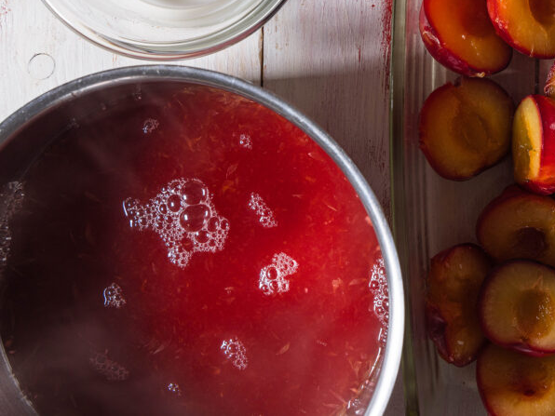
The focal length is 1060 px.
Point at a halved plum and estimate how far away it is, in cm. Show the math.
Location: (456, 302)
Edges: (453, 365), (460, 244)
Apparent span = sqrt((460 - 453)^2 + (365 - 244)^2) = 121 px
True span: about 4.4 cm
Depth = focal length * true span / apparent span = 1060 * 4.4 / 121 = 38.5 cm
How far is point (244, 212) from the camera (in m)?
0.38
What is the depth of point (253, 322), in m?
0.38
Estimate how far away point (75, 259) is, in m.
0.38
